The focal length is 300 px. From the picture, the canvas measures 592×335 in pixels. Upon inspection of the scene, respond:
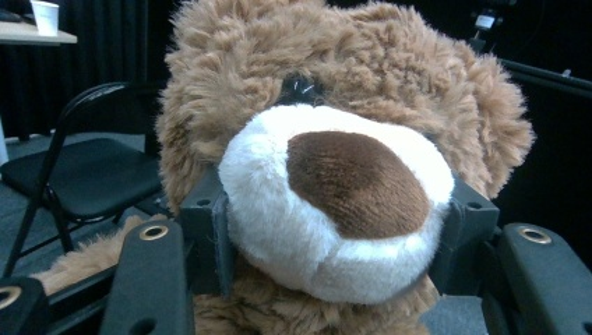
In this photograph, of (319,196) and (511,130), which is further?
(511,130)

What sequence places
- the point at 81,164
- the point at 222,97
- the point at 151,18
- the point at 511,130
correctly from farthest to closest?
the point at 151,18 > the point at 81,164 > the point at 511,130 > the point at 222,97

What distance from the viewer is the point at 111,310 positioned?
5.0cm

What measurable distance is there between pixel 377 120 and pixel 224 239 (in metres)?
0.06

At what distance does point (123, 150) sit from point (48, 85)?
1.11 m

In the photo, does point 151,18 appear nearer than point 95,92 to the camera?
No

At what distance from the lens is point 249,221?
0.08m

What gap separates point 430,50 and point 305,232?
0.236 ft

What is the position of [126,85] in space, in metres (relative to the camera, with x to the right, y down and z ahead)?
(-0.378, -0.183, 0.672)

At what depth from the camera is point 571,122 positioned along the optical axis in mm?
842

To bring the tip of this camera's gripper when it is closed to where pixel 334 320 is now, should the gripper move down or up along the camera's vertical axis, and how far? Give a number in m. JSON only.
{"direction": "down", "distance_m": 0.036}

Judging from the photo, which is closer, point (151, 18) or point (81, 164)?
point (81, 164)

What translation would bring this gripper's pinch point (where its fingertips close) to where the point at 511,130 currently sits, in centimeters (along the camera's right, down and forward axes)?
(7.3, -2.2, 0.1)

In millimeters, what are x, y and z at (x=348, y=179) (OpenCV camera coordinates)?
(13, 3, 74)

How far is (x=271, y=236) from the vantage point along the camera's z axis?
7.5 cm

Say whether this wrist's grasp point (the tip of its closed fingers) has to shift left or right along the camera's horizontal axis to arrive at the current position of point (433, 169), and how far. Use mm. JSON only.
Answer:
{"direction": "right", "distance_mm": 28}

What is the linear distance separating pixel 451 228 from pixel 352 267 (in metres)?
0.03

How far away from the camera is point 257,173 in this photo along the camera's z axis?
0.249 feet

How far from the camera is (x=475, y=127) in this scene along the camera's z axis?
0.344ft

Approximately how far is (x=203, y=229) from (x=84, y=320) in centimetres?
2.9

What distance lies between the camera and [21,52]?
1.58 meters

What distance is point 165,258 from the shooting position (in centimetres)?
6.3

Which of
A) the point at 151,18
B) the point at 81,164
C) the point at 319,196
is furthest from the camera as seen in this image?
the point at 151,18

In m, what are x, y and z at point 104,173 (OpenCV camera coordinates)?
(-0.587, 0.017, 0.921)

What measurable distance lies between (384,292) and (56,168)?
1.09 m

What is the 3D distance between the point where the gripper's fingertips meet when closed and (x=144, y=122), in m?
0.83

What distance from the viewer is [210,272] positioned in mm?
77
